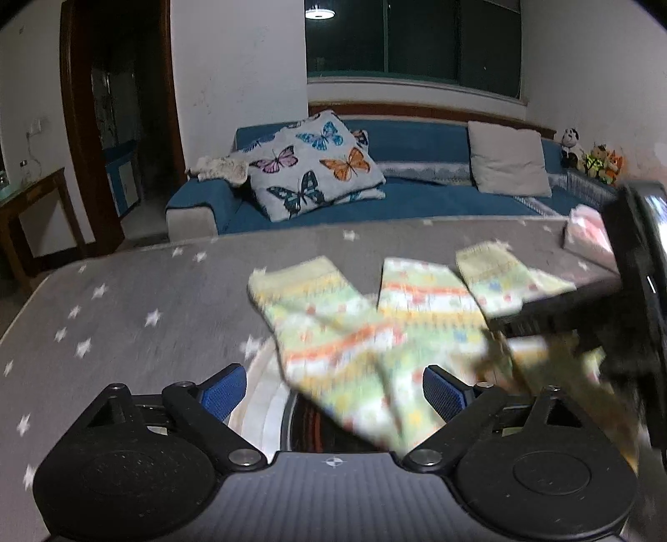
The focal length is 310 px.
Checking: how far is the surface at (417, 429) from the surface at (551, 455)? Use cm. About 15.0 cm, straight-line.
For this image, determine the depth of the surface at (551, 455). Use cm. Maybe 5.0 cm.
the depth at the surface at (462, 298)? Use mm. The surface at (462, 298) sits about 322 mm away.
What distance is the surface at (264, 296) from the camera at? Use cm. About 32.2 cm from the camera.
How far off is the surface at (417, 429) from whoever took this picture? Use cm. 19.0 cm, roughly.
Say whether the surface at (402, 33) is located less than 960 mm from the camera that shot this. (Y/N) N
